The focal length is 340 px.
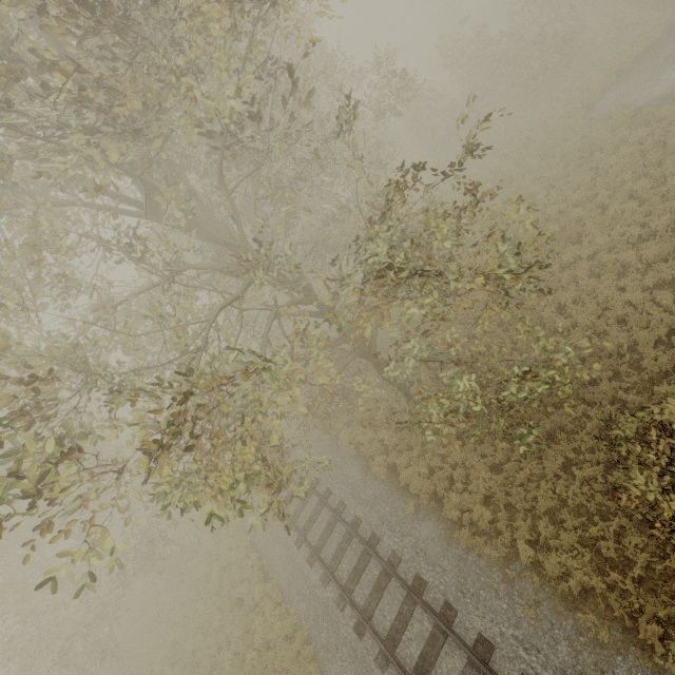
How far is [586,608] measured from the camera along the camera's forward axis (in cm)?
761

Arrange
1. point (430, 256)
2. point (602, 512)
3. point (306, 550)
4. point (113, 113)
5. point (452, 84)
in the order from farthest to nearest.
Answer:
1. point (452, 84)
2. point (306, 550)
3. point (602, 512)
4. point (430, 256)
5. point (113, 113)

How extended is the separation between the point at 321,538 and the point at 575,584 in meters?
8.22

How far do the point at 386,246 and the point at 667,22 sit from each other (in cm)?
2426

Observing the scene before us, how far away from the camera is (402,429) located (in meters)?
14.3

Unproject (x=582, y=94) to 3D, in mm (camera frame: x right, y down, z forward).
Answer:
(13850, -13731, 19062)

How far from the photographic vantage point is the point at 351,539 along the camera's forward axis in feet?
39.5

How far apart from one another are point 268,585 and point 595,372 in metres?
13.9

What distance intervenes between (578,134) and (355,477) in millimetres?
19983

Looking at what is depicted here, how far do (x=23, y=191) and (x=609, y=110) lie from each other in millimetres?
24628

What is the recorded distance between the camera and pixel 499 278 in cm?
645

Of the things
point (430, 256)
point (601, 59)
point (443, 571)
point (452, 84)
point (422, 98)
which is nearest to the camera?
point (430, 256)

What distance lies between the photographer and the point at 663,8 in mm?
18484

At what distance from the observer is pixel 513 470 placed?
33.6ft

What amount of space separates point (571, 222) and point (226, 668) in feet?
73.7

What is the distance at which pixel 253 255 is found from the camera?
1019 centimetres

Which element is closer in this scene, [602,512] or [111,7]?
[111,7]

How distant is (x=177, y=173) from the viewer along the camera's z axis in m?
9.15

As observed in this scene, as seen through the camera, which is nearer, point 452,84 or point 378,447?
point 378,447

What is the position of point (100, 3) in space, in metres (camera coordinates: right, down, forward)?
(-2.99, -4.22, 4.26)

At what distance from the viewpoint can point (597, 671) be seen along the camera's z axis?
677cm

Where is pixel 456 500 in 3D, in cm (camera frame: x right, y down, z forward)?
(376, 517, 1070)

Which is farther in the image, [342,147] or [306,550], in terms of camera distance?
[342,147]
